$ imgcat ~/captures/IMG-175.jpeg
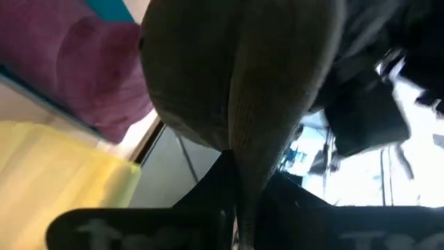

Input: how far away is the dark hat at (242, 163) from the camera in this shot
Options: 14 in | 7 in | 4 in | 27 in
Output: 4 in
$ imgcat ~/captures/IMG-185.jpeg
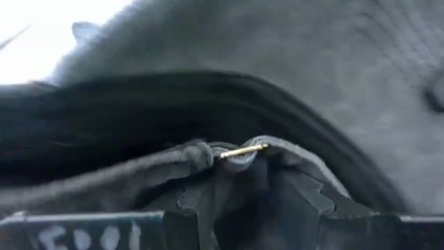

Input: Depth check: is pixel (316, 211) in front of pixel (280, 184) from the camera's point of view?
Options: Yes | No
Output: Yes
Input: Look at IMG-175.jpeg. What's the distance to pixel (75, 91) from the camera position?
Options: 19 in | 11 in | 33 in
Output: 11 in
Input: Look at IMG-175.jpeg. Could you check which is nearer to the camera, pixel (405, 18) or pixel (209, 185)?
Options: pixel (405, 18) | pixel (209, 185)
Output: pixel (209, 185)
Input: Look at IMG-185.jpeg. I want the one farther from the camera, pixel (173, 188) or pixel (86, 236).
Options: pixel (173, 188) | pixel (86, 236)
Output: pixel (173, 188)
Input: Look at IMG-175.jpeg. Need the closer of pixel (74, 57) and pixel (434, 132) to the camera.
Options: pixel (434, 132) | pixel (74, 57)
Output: pixel (74, 57)
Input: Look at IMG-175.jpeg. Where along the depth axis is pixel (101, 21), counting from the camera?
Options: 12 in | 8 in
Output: 12 in
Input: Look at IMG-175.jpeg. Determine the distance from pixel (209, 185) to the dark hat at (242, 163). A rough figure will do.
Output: 1 in
